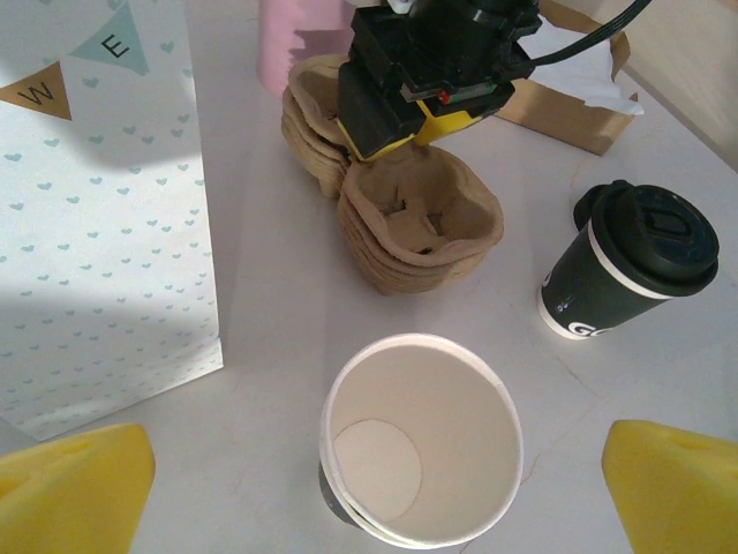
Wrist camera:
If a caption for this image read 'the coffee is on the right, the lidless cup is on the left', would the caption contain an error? No.
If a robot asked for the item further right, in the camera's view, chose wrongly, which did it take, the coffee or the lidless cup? The lidless cup.
